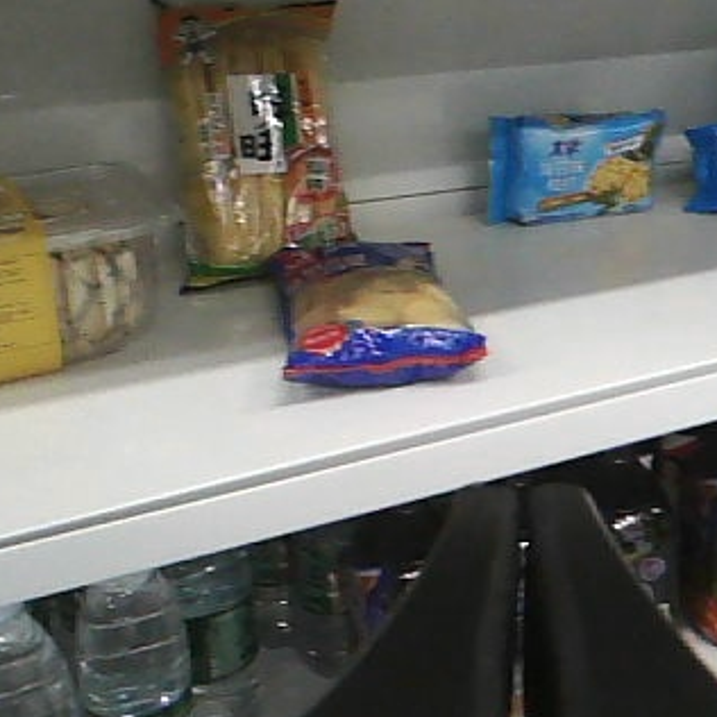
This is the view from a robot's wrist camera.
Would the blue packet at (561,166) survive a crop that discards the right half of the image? No
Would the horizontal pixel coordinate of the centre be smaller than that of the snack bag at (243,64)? No
